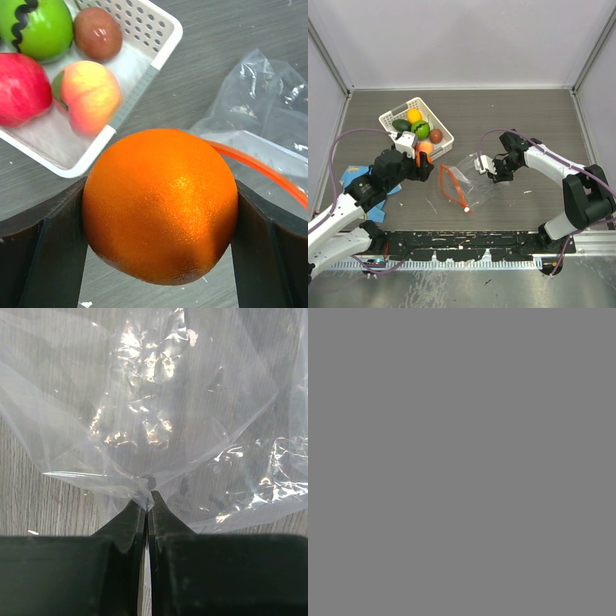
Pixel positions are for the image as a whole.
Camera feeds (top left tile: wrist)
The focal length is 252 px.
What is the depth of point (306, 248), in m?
0.062
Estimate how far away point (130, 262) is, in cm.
9.9
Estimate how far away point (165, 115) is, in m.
0.343
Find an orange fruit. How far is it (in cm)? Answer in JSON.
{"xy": [160, 205], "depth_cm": 9.8}
